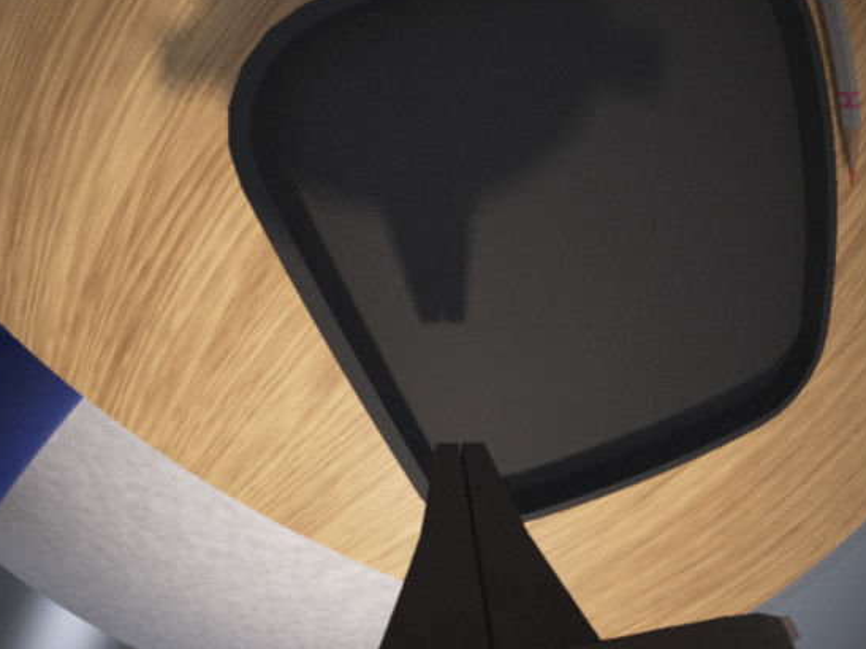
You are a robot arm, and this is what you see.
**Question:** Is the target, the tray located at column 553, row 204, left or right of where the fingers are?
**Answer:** right

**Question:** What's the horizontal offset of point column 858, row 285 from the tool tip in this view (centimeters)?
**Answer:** right 15.9

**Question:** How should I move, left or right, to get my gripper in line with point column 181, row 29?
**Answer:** left

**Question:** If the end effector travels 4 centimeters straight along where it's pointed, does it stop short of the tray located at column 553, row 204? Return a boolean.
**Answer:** False

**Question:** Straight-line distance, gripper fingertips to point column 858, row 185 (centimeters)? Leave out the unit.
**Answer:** 16.0

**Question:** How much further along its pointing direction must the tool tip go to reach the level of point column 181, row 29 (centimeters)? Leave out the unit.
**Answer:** 2.4

